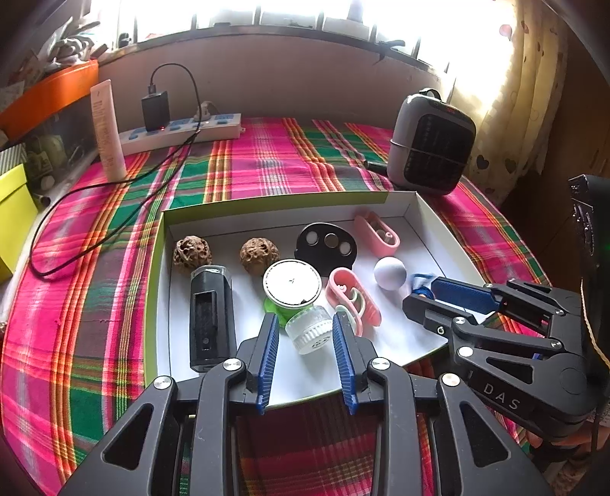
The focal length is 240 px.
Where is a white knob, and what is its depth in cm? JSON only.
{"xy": [390, 273], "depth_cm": 16.6}
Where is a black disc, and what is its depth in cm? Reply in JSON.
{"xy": [327, 245], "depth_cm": 16.8}
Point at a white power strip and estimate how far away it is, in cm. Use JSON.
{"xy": [182, 129], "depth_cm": 30.1}
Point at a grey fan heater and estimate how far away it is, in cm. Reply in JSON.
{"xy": [431, 145], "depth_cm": 23.5}
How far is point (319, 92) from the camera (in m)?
0.451
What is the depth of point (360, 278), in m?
0.183
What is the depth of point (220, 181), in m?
0.248
